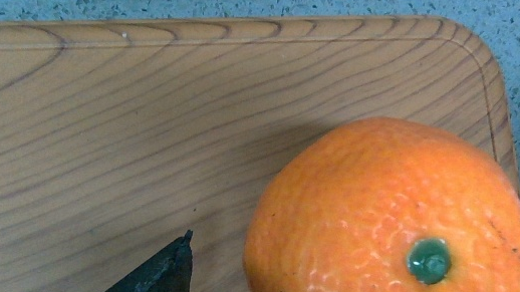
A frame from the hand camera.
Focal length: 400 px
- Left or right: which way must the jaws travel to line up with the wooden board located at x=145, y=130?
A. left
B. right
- A. left
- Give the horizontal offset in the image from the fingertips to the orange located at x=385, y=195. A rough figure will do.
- right: 3 mm
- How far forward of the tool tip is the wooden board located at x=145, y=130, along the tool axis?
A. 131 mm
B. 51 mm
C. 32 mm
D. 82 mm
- B. 51 mm
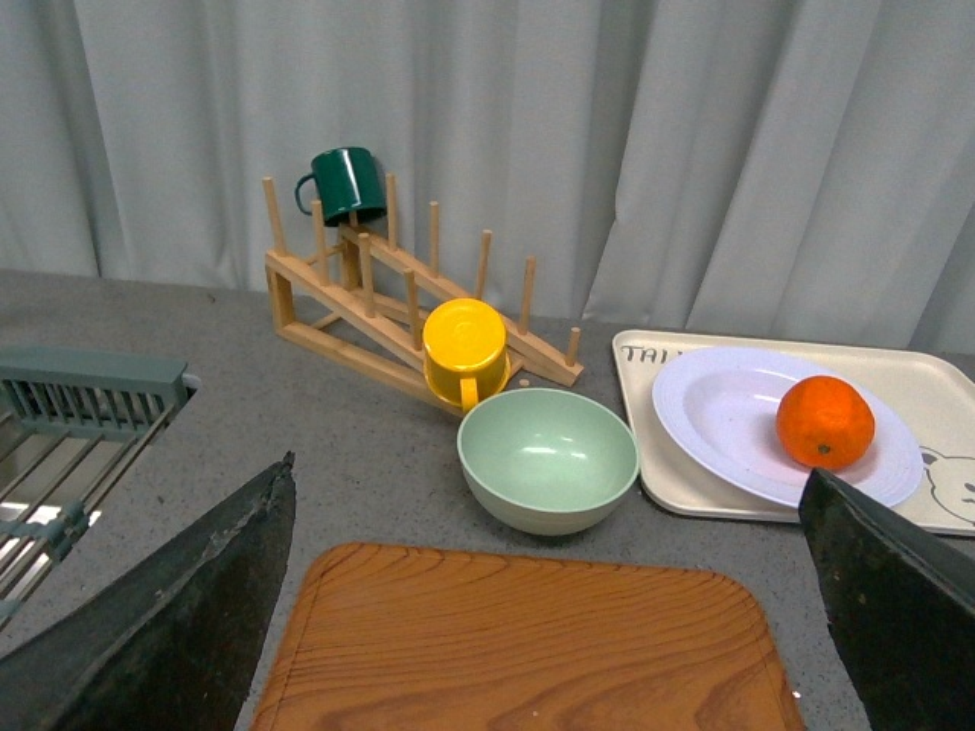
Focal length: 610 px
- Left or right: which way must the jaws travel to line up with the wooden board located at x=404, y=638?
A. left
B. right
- A. left
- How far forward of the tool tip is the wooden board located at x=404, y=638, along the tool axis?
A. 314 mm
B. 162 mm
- B. 162 mm
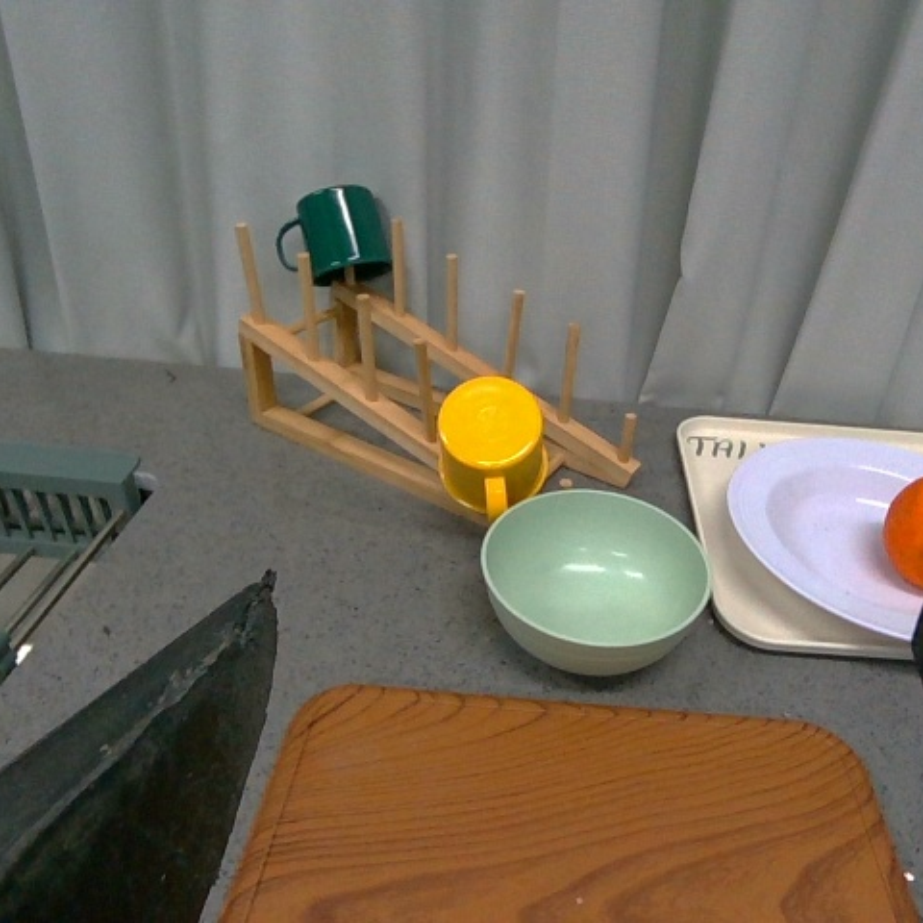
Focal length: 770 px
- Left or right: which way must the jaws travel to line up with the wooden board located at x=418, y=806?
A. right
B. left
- B. left
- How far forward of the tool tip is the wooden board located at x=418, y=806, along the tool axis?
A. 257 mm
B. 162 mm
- B. 162 mm
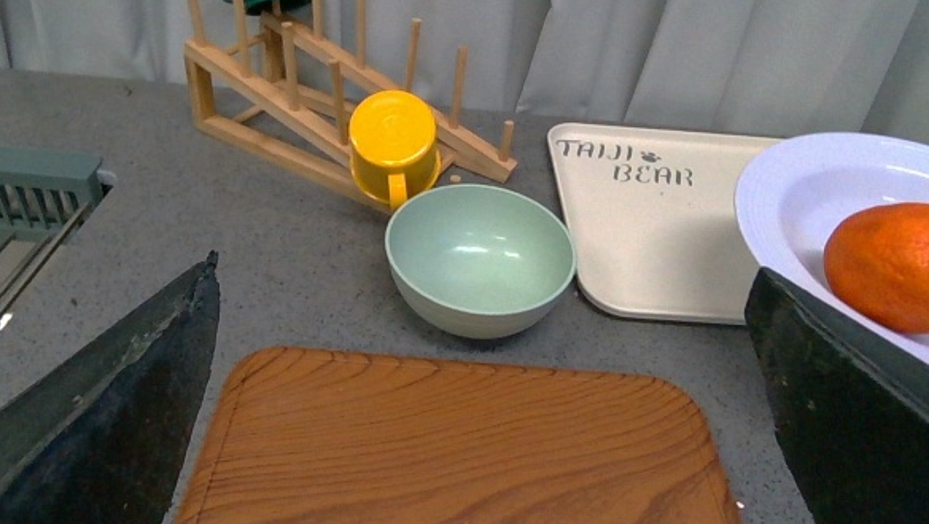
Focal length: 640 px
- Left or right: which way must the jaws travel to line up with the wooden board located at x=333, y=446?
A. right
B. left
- B. left
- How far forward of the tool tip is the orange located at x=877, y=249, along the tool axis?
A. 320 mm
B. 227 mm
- B. 227 mm
